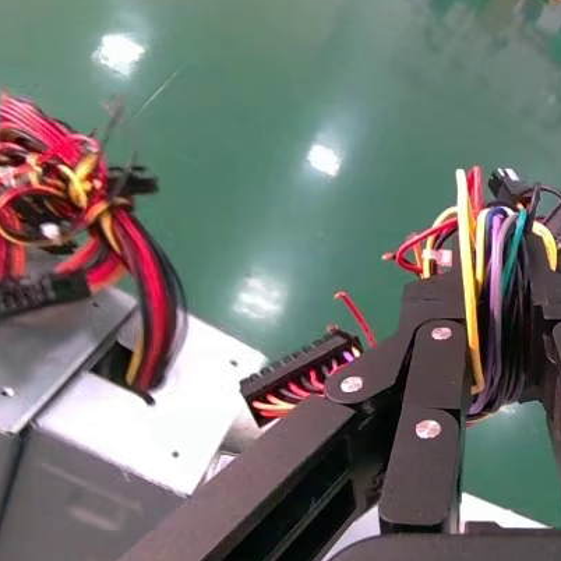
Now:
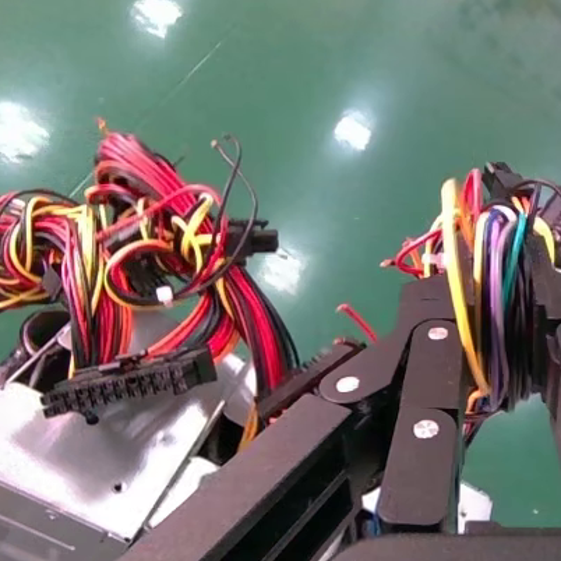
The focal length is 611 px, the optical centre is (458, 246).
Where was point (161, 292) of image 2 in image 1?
[46, 228]
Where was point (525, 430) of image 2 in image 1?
[500, 433]
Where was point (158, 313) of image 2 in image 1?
[51, 252]
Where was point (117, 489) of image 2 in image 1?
[5, 393]
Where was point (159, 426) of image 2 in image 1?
[50, 347]
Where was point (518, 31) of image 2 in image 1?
[478, 50]
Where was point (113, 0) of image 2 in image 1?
[72, 37]
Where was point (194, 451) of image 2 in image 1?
[86, 368]
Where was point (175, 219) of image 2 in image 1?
[62, 168]
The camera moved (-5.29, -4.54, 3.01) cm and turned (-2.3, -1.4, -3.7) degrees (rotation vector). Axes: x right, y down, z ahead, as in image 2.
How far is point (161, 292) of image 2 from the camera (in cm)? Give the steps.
Match in image 1: (46, 228)
Lens distortion: small
Corrected for the turn = (46, 228) rotated by (2.3, 1.4, 3.7) degrees = (69, 178)
Shift in y = 178 - 292 = -114 px
Pixels from centre = 178 - 246 = -68 px
Depth = (focal length * move down - pixels from centre * move ahead) / shift = (611 * (-4.54) - (-68) * 3.01) / (-114) = (-2773.94 - (-204.68)) / (-114) = -2569.26 / (-114) = 22.5 cm
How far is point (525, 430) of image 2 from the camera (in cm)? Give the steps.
Match in image 1: (500, 433)
Lens distortion: small
Corrected for the turn = (500, 433) rotated by (2.3, 1.4, 3.7) degrees = (503, 410)
Shift in x = 503 - 525 = -22 px
Pixels from centre = 503 - 458 = 45 px
Depth = (focal length * move right - pixels from centre * move ahead) / shift = (611 * (-5.29) - 45 * 3.01) / (-22) = (-3232.19 - 135.45) / (-22) = -3367.64 / (-22) = 153.1 cm
